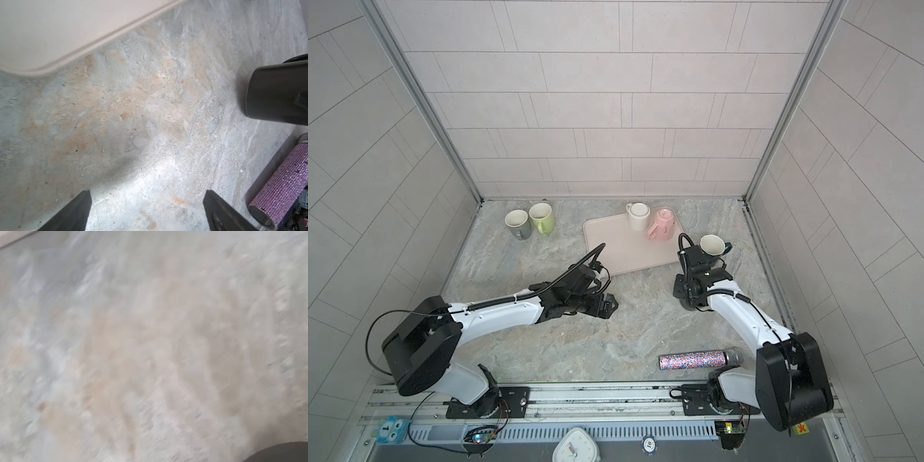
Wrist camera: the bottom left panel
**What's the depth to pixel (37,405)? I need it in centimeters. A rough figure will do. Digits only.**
20

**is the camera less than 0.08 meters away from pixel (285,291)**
no

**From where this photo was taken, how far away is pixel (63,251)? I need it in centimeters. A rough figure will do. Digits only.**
21

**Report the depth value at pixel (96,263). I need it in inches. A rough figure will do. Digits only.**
8

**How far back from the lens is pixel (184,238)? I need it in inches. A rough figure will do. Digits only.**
7

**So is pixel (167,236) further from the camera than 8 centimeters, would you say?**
yes

